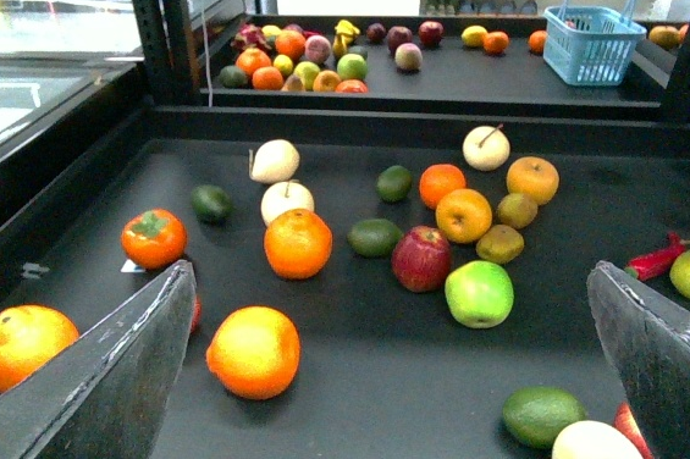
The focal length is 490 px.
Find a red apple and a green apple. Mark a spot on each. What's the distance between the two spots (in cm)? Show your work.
Red apple: pixel (421, 258), depth: about 64.5 cm
Green apple: pixel (479, 294), depth: about 58.6 cm
Offset across the image: about 7.0 cm
Depth offset = 64.5 - 58.6 = 5.9 cm
Straight-line distance = sqrt(offset across the image^2 + depth offset^2) = sqrt(7.0^2 + 5.9^2) = 9.2 cm
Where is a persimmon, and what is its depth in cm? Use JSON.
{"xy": [154, 237], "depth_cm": 68.1}
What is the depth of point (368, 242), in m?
0.723
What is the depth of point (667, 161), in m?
0.991
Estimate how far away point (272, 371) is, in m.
0.498
